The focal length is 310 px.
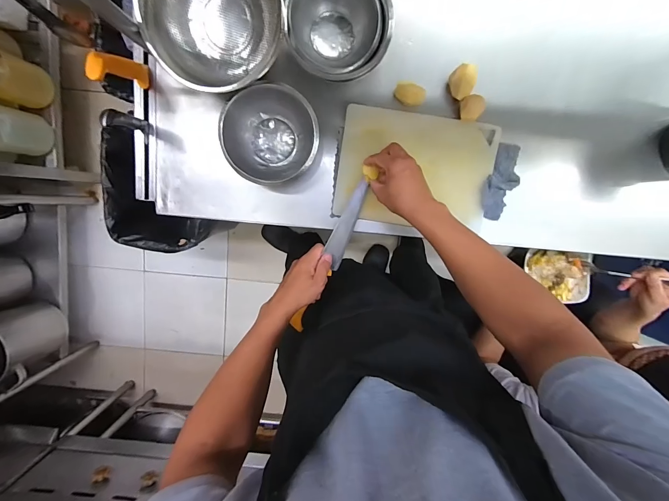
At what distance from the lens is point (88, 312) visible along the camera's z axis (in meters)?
1.56

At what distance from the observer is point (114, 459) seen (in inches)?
41.53

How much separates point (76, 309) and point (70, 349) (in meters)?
0.19

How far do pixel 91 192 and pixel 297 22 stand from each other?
5.026 ft

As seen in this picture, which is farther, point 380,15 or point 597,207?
point 597,207

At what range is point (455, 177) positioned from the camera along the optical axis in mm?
610

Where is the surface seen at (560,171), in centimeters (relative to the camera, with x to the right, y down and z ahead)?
(55.2, -19.4, 76.6)

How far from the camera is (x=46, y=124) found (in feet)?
3.94

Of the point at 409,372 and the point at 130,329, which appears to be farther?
the point at 130,329

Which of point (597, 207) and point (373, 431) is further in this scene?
point (597, 207)

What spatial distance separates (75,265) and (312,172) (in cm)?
151.1

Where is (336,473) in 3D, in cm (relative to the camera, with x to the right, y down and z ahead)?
(0.1, 18.9, 26.6)

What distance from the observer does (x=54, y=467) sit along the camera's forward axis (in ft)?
3.40

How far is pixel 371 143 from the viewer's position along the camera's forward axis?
2.014 ft

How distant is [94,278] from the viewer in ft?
5.05

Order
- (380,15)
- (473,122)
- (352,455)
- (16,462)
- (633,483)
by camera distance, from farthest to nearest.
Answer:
(16,462), (473,122), (380,15), (352,455), (633,483)

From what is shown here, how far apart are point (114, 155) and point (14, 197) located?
0.48 meters

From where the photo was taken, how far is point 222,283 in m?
1.55

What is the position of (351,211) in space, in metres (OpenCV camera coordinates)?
(0.032, -0.076, 0.607)

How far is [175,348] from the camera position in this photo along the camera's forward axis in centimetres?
163.3

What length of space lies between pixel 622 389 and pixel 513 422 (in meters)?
0.10

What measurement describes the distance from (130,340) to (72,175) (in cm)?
84.1

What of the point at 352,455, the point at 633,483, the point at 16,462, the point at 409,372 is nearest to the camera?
the point at 633,483
